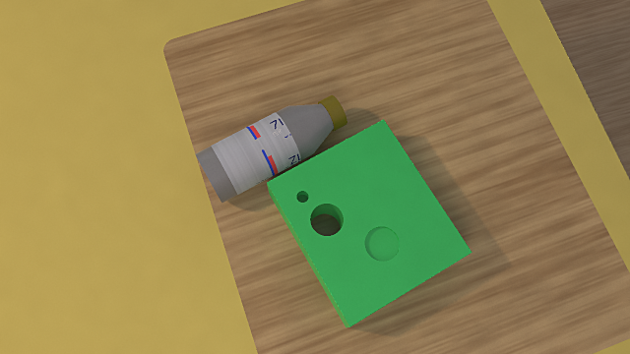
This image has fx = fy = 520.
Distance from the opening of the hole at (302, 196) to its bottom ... 12 mm
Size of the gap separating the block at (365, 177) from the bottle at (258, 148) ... 8 mm
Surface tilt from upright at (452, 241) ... 90 degrees
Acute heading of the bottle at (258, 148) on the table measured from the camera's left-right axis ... 30 degrees
